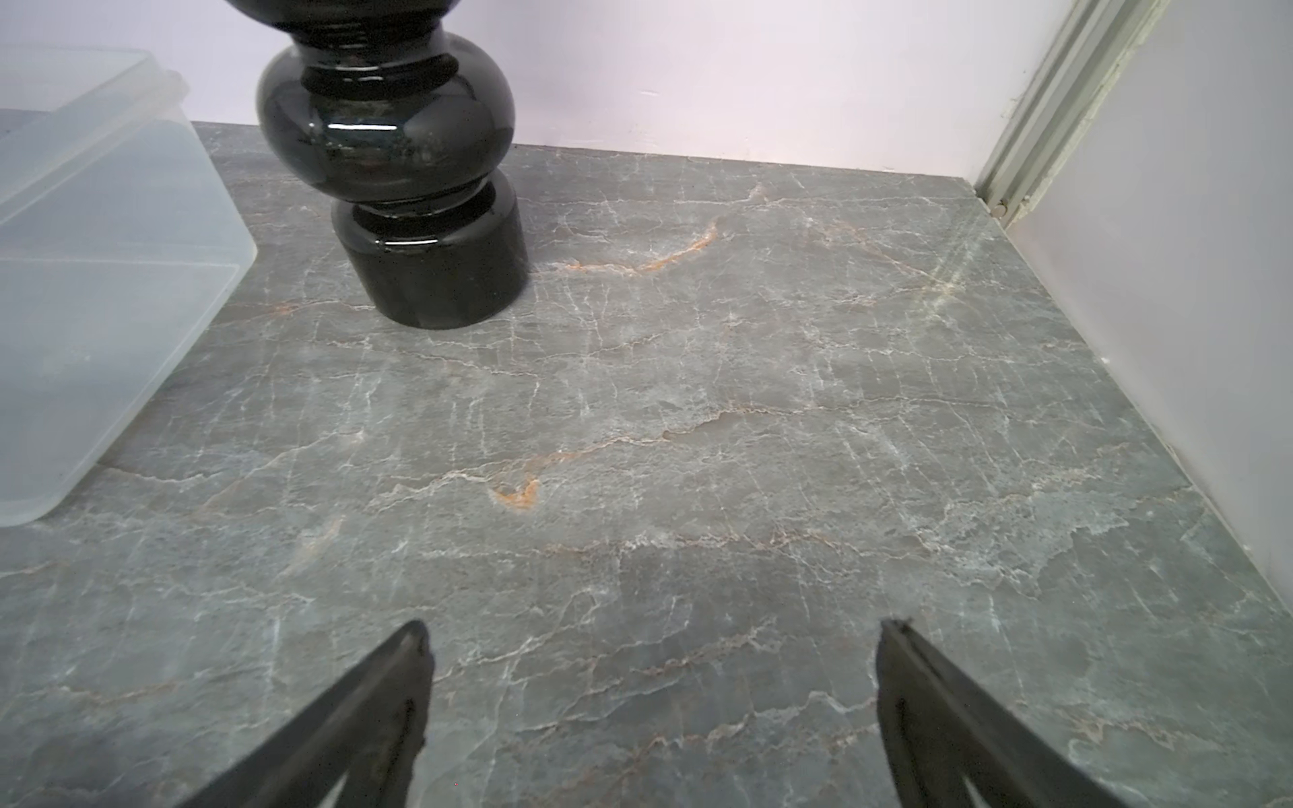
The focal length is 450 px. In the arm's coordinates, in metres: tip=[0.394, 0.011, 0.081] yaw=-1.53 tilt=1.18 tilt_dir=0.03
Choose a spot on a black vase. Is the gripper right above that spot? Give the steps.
Black vase: at (384, 102)
Spot straight below the gripper: (642, 711)
Gap right in the picture ≈ -0.105 m
Gap up in the picture ≈ 0.167 m
Picture right, in the arm's axes = (cos(yaw), sin(yaw)) = (cos(-1.53), sin(-1.53)) = (0.041, -0.999)
Picture up, in the arm's axes = (-sin(yaw), cos(yaw)) = (0.999, 0.041)
Move = gap right × picture right + gap up × picture up = -0.105 × (0.041, -0.999) + 0.167 × (0.999, 0.041) = (0.163, 0.112) m
Goal = tip + move = (0.394, 0.011) + (0.163, 0.112) = (0.557, 0.123) m
Length of the move = √(0.163² + 0.112²) = 0.198 m
Lined up (within 0.02 m)? 0.198 ≥ 0.02, so no
